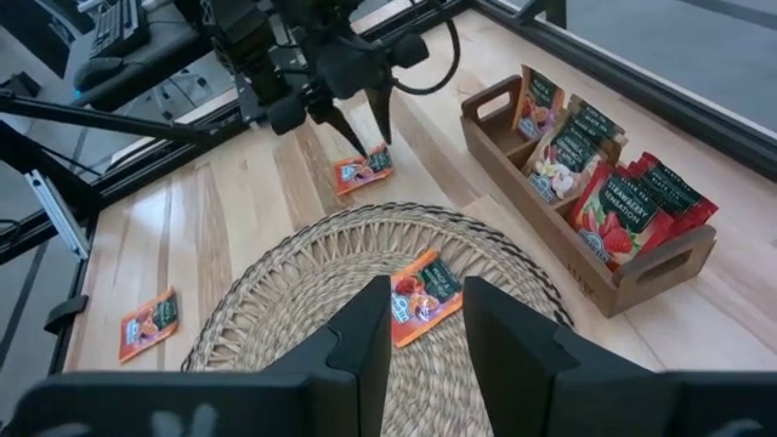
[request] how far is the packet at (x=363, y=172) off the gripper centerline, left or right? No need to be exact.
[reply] 5cm left
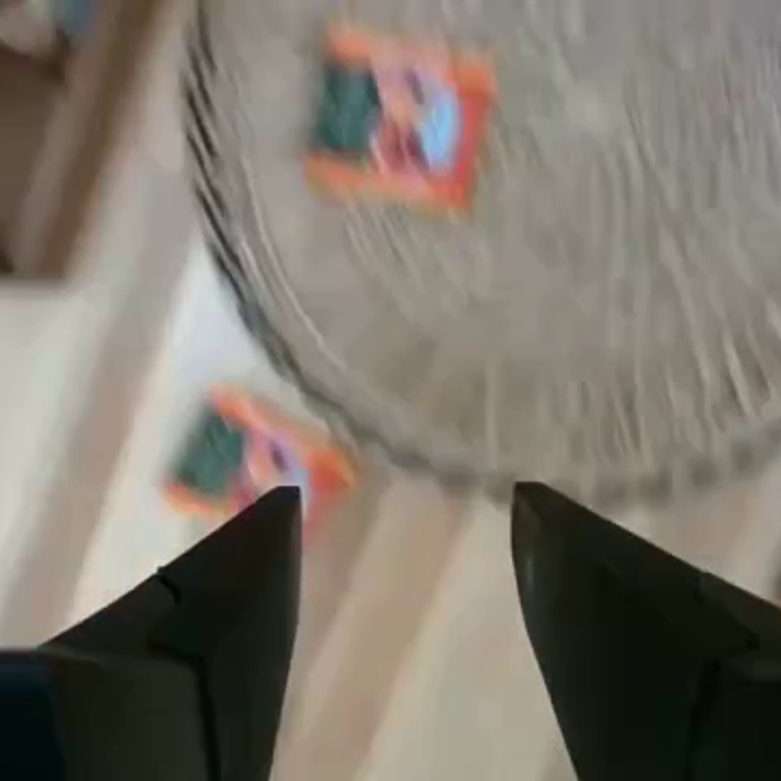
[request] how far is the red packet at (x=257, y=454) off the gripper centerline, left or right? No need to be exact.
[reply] 6cm left
